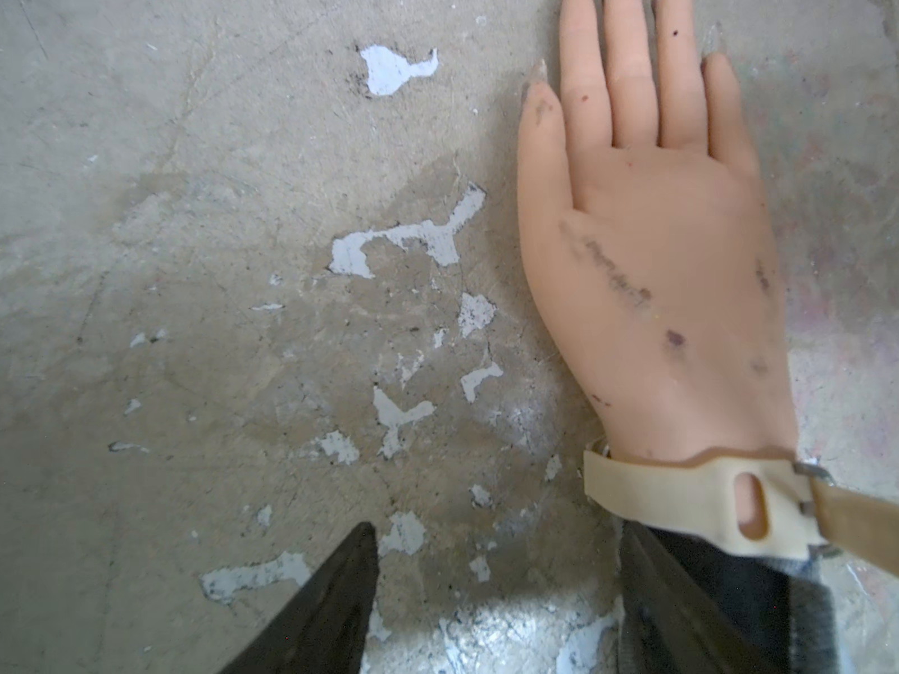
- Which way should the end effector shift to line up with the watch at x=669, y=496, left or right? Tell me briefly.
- The watch at x=669, y=496 is positioned to the gripper's right.
